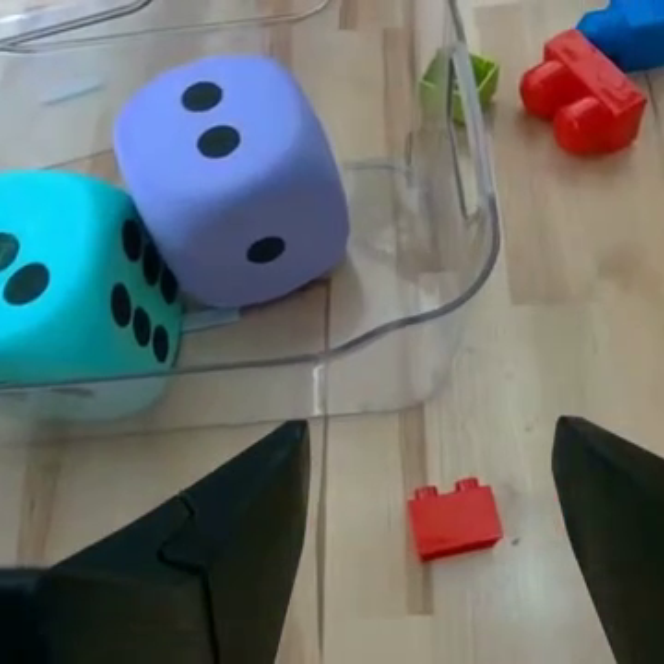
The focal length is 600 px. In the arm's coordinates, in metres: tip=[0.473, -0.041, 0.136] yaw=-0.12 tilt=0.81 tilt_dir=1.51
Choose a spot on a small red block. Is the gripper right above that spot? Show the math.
Small red block: pixel (452, 517)
Where the gripper would land: (432, 536)
Error right in the image ≈ 0.007 m
Error up in the image ≈ 0.007 m
Image right, in the arm's axes = (cos(yaw), sin(yaw)) = (cos(-0.12), sin(-0.12)) = (0.993, -0.120)
Image up, in the arm's axes = (-sin(yaw), cos(yaw)) = (0.120, 0.993)
Move = error right × image right + error up × image up = 0.007 × (0.993, -0.120) + 0.007 × (0.120, 0.993) = (0.008, 0.006) m
New position = tip + move = (0.473, -0.041) + (0.008, 0.006) = (0.481, -0.035) m
Length of the move = √(0.008² + 0.006²) = 0.010 m
Lined up (within 0.02 m)? 0.010 < 0.02, so yes
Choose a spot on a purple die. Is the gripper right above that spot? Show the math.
Purple die: pixel (225, 159)
Where the gripper would land: (432, 536)
Error right in the image ≈ -0.073 m
Error up in the image ≈ 0.132 m
Image right, in the arm's axes = (cos(yaw), sin(yaw)) = (cos(-0.12), sin(-0.12)) = (0.993, -0.120)
Image up, in the arm's axes = (-sin(yaw), cos(yaw)) = (0.120, 0.993)
Move = error right × image right + error up × image up = -0.073 × (0.993, -0.120) + 0.132 × (0.120, 0.993) = (-0.057, 0.140) m
New position = tip + move = (0.473, -0.041) + (-0.057, 0.140) = (0.416, 0.099) m
Length of the move = √((-0.057)² + 0.140²) = 0.151 m
Lined up (within 0.02 m)? 0.151 ≥ 0.02, so no
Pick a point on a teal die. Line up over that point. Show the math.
Teal die: pixel (34, 297)
Where the gripper would land: (432, 536)
Error right in the image ≈ -0.136 m
Error up in the image ≈ 0.073 m
Image right, in the arm's axes = (cos(yaw), sin(yaw)) = (cos(-0.12), sin(-0.12)) = (0.993, -0.120)
Image up, in the arm's axes = (-sin(yaw), cos(yaw)) = (0.120, 0.993)
Move = error right × image right + error up × image up = -0.136 × (0.993, -0.120) + 0.073 × (0.120, 0.993) = (-0.126, 0.089) m
New position = tip + move = (0.473, -0.041) + (-0.126, 0.089) = (0.347, 0.048) m
Length of the move = √((-0.126)² + 0.089²) = 0.154 m
Lined up already (within 0.02 m)? 0.154 ≥ 0.02, so no
